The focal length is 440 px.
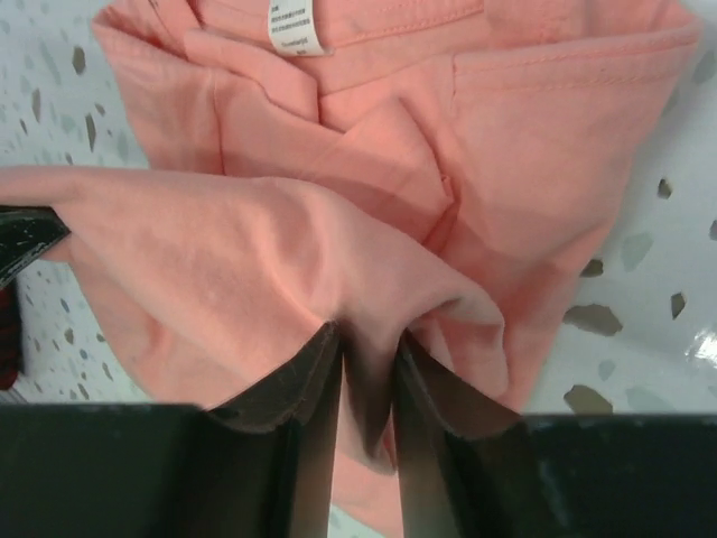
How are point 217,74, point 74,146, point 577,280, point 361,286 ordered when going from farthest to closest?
1. point 74,146
2. point 217,74
3. point 577,280
4. point 361,286

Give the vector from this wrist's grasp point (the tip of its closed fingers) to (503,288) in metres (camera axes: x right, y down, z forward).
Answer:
(0.052, -0.013, 0.014)

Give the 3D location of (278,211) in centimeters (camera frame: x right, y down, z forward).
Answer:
(-3.1, -2.2, 15.2)

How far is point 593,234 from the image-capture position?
0.147m

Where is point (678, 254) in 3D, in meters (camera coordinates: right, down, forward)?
(0.100, -0.007, 0.140)

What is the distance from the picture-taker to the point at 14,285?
1.556 feet

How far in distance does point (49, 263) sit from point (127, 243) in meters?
0.324

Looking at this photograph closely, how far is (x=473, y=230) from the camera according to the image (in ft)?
0.539

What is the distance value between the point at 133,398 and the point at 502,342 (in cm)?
37.0

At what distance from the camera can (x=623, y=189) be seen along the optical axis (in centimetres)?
13.8

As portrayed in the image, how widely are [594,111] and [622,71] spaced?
0.012 meters

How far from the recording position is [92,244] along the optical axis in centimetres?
17.1

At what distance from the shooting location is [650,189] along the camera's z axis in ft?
0.456

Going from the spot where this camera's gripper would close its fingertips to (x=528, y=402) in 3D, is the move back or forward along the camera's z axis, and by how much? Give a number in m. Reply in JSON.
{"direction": "forward", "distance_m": 0.037}

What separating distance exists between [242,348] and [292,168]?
3.36 inches

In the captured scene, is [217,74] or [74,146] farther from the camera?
[74,146]

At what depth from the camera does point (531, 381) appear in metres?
0.173

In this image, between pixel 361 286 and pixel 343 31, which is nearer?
pixel 361 286

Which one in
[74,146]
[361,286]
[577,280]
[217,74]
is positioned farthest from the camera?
[74,146]

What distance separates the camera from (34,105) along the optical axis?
1.102 feet

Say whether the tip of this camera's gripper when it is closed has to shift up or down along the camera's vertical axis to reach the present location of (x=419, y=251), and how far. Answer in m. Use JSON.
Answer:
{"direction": "up", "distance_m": 0.026}

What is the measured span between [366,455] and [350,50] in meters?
0.151

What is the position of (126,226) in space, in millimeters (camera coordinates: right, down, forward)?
(-91, -19, 165)

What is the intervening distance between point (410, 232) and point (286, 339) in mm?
64

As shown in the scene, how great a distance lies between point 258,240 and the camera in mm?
153

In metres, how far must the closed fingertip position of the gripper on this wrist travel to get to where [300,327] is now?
0.022

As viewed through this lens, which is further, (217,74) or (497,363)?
(217,74)
